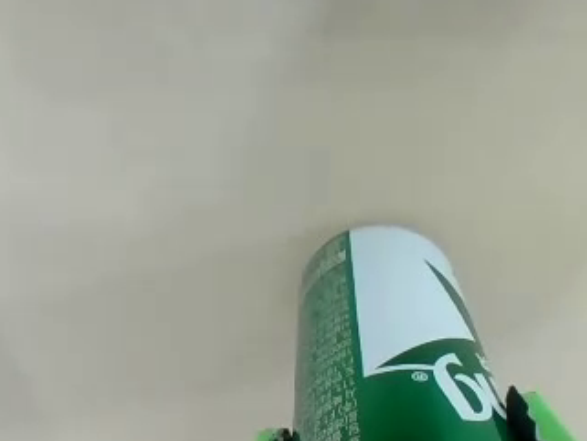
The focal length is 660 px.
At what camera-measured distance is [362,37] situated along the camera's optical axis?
18.8 centimetres

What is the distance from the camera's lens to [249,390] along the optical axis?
23.8 centimetres

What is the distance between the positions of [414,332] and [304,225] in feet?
0.256

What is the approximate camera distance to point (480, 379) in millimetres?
130

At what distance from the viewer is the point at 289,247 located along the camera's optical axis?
215mm

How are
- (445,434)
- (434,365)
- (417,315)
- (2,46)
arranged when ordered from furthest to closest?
(2,46) → (417,315) → (434,365) → (445,434)

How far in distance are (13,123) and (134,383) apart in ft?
0.341

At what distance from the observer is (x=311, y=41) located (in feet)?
0.621

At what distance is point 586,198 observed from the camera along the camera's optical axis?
0.675 feet

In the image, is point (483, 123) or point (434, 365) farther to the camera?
point (483, 123)

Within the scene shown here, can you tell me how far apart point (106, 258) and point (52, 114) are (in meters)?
0.052

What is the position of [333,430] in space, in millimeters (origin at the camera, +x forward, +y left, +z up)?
(119, -7, -39)

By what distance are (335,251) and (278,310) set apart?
0.124ft

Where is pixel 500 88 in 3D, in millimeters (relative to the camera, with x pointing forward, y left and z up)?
(192, -62, 41)

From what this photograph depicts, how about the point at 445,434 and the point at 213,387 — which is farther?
the point at 213,387

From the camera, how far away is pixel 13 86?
7.72 inches

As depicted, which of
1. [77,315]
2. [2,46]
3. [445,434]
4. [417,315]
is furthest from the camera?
[77,315]

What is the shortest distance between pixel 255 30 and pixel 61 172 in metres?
0.078

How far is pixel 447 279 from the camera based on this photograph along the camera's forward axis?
0.177 m

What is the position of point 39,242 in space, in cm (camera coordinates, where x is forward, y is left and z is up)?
(21.7, 8.8, -0.6)

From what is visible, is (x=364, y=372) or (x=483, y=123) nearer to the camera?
(x=364, y=372)

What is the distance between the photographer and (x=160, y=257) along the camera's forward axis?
0.218 metres

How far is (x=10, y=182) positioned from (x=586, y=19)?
19.1 centimetres
